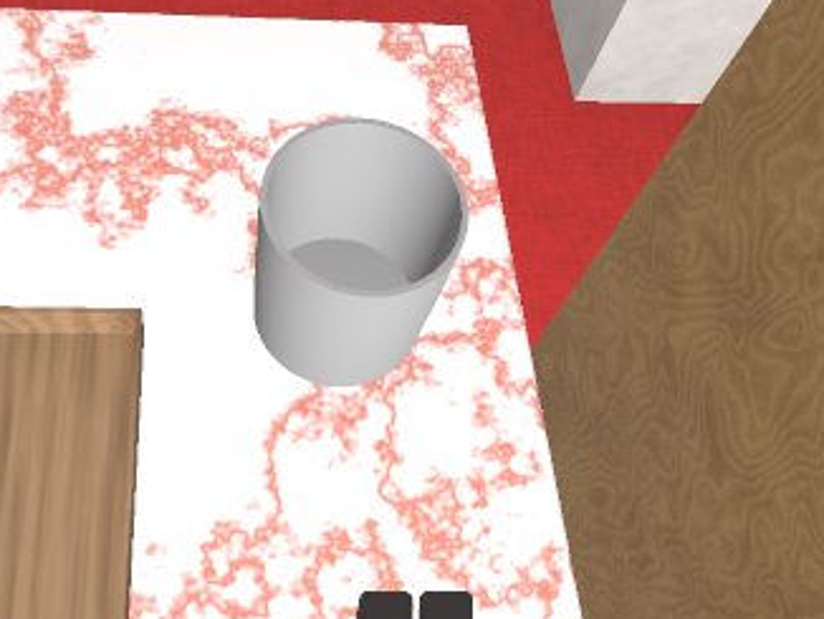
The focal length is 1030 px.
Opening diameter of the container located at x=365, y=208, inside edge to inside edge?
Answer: 6 centimetres
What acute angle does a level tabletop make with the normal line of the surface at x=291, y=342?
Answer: 2°
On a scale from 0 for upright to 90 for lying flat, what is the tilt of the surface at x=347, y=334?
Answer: 1°
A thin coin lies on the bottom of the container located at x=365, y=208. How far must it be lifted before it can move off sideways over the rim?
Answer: 7 centimetres
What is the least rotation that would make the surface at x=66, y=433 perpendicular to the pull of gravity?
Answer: 0°
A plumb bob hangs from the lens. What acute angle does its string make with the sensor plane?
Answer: 62°
